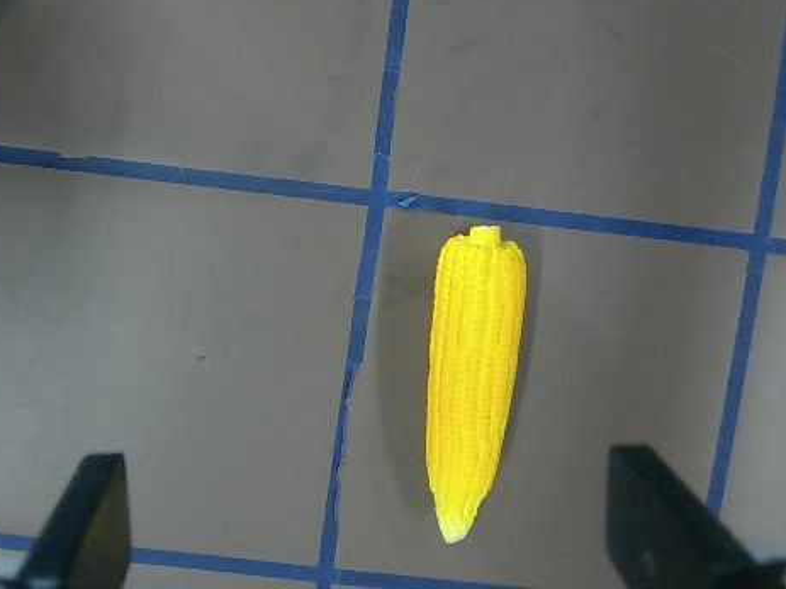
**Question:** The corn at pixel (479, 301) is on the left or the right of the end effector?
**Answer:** right

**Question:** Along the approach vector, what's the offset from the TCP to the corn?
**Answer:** approx. 270mm

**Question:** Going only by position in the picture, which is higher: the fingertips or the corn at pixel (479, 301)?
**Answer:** the corn at pixel (479, 301)

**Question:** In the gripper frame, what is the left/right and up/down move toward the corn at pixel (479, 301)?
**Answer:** right by 82mm and down by 35mm

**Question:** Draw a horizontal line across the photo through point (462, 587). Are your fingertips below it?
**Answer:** no

